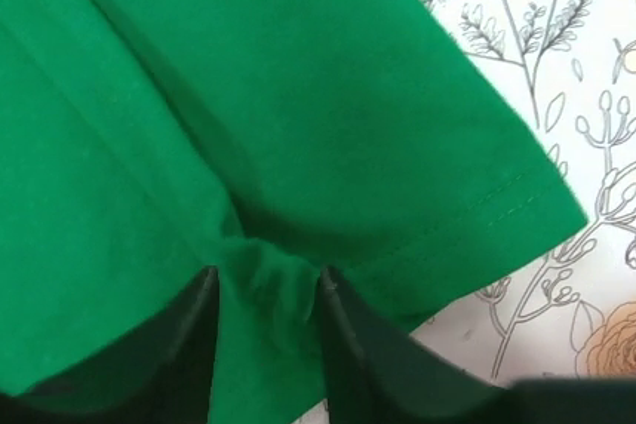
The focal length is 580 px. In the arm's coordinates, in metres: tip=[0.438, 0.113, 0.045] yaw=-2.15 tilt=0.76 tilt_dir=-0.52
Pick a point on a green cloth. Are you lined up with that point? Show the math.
Green cloth: pixel (103, 70)
Spot straight below the gripper: (272, 262)
Offset right in the picture ≈ -0.049 m
Offset up in the picture ≈ 0.055 m
Picture right, in the arm's axes = (cos(yaw), sin(yaw)) = (cos(-2.15), sin(-2.15)) = (-0.547, -0.837)
Picture up, in the arm's axes = (-sin(yaw), cos(yaw)) = (0.837, -0.547)
Move = offset right × picture right + offset up × picture up = -0.049 × (-0.547, -0.837) + 0.055 × (0.837, -0.547) = (0.073, 0.011) m
New position = tip + move = (0.438, 0.113) + (0.073, 0.011) = (0.511, 0.124) m
Distance to move = √(0.073² + 0.011²) = 0.074 m
Lined up (within 0.02 m)? 0.074 ≥ 0.02, so no
